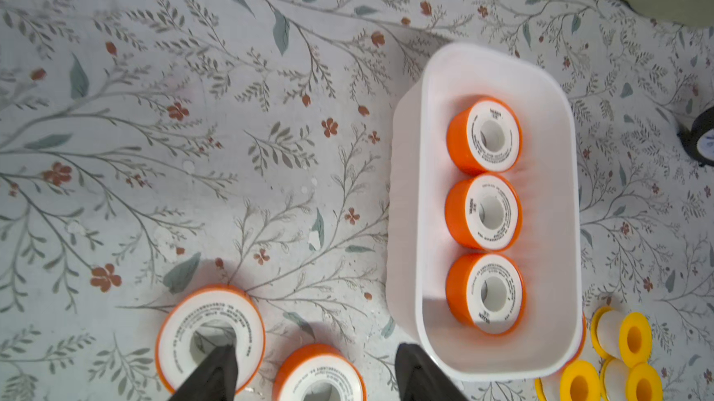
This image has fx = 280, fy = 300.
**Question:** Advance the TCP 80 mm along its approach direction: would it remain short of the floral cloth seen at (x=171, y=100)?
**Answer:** yes

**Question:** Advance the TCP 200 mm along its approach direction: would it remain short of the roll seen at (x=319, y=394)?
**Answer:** no

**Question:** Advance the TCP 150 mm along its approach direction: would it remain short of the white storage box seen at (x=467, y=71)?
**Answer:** yes

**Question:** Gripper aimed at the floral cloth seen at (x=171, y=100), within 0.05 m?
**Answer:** no

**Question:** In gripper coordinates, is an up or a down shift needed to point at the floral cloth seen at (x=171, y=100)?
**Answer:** up

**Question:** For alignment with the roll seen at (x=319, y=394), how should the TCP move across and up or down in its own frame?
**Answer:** left: 3 mm and down: 142 mm

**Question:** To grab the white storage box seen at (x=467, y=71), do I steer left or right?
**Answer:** right

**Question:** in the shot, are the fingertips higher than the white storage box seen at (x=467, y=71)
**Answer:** no

